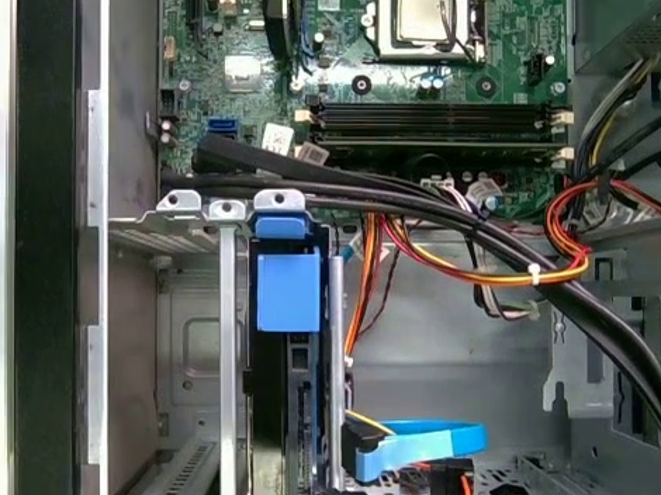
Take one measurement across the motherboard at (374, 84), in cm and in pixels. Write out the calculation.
Actual span ≈ 24.1 cm
Edges: (162, 84), (567, 84)
Span in pixels = 567 - 162 = 405 px
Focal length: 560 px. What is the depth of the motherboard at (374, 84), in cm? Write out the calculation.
Depth = focal length · actual span / span in pixels = 560 · 24.1 / 405 = 33.3 cm
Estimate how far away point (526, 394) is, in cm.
34.5
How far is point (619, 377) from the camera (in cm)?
33.0
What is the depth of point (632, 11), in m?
0.28
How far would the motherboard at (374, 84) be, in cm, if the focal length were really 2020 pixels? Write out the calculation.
Depth = focal length · actual span / span in pixels = 2020 · 24.1 / 405 = 120.2 cm
